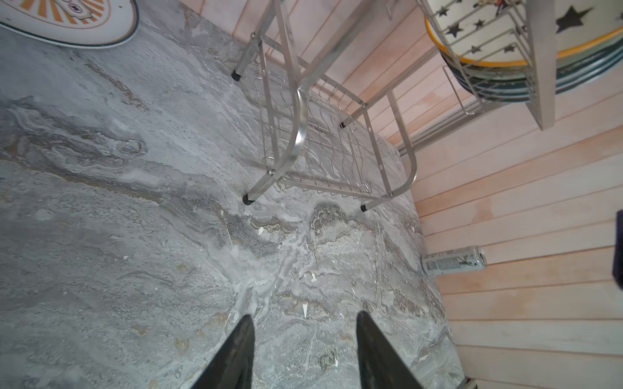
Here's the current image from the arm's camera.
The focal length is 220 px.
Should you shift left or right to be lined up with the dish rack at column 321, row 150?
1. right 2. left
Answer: 1. right
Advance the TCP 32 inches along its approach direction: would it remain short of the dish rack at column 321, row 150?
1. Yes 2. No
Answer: 2. No
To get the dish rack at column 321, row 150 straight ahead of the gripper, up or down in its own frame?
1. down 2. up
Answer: 1. down
